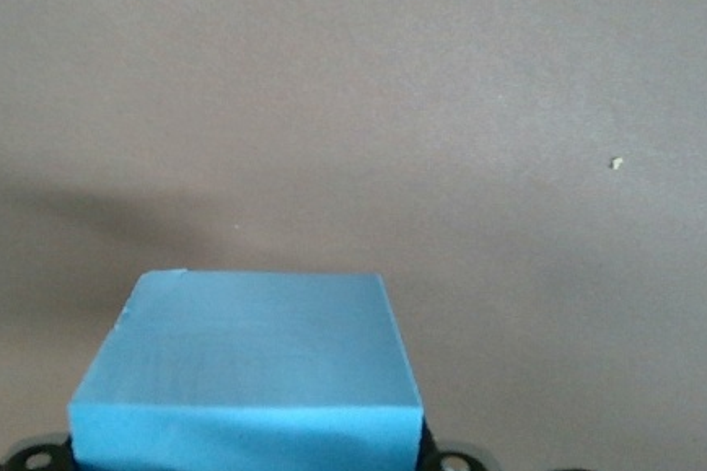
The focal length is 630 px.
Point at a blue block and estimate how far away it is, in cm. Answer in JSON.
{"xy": [248, 409], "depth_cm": 10.8}
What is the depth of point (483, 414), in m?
0.277
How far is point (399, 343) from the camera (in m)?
0.134
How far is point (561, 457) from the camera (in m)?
0.287
